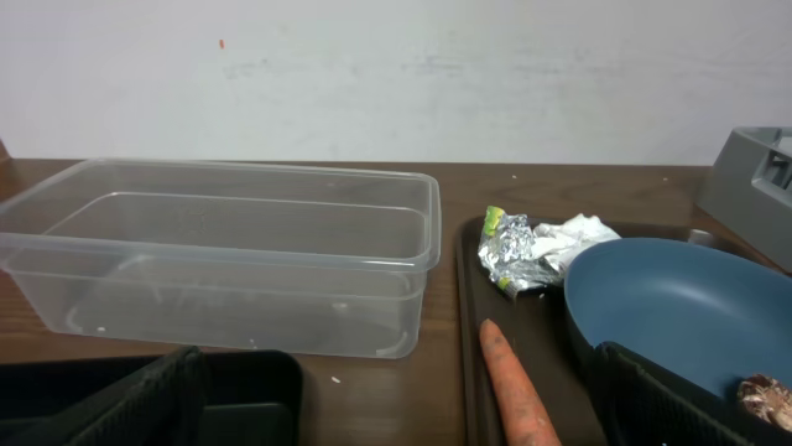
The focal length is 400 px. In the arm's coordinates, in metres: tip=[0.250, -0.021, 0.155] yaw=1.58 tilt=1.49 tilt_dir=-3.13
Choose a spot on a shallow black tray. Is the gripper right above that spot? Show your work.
Shallow black tray: pixel (529, 317)
Going straight down, the gripper lands: below the image
Gap right in the image: about 0.118 m
Gap up in the image: about 0.187 m
Image right, in the arm's axes = (cos(yaw), sin(yaw)) = (cos(1.58), sin(1.58)) = (-0.009, 1.000)
Image up, in the arm's axes = (-sin(yaw), cos(yaw)) = (-1.000, -0.009)
Move = gap right * image right + gap up * image up = 0.118 * (-0.009, 1.000) + 0.187 * (-1.000, -0.009) = (-0.188, 0.116) m
New position = tip + move = (0.250, -0.021) + (-0.188, 0.116) = (0.062, 0.095) m
Length of the move = sqrt((-0.188)^2 + 0.116^2) = 0.221 m
Lined up (within 0.02 m)? 0.221 >= 0.02, so no
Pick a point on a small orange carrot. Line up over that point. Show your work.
Small orange carrot: pixel (529, 429)
Going straight down, the gripper lands: below the image
Gap right in the image: about 0.082 m
Gap up in the image: about 0.071 m
Image right, in the arm's axes = (cos(yaw), sin(yaw)) = (cos(1.58), sin(1.58)) = (-0.009, 1.000)
Image up, in the arm's axes = (-sin(yaw), cos(yaw)) = (-1.000, -0.009)
Move = gap right * image right + gap up * image up = 0.082 * (-0.009, 1.000) + 0.071 * (-1.000, -0.009) = (-0.072, 0.081) m
New position = tip + move = (0.250, -0.021) + (-0.072, 0.081) = (0.178, 0.060) m
Length of the move = sqrt((-0.072)^2 + 0.081^2) = 0.108 m
Lined up to begin with (within 0.02 m)? 0.108 >= 0.02, so no
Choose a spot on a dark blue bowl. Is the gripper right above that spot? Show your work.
Dark blue bowl: pixel (670, 297)
Going straight down, the gripper lands: below the image
Gap right in the image: about 0.246 m
Gap up in the image: about 0.205 m
Image right, in the arm's axes = (cos(yaw), sin(yaw)) = (cos(1.58), sin(1.58)) = (-0.009, 1.000)
Image up, in the arm's axes = (-sin(yaw), cos(yaw)) = (-1.000, -0.009)
Move = gap right * image right + gap up * image up = 0.246 * (-0.009, 1.000) + 0.205 * (-1.000, -0.009) = (-0.207, 0.244) m
New position = tip + move = (0.250, -0.021) + (-0.207, 0.244) = (0.043, 0.223) m
Length of the move = sqrt((-0.207)^2 + 0.244^2) = 0.320 m
Lined up (within 0.02 m)? 0.320 >= 0.02, so no
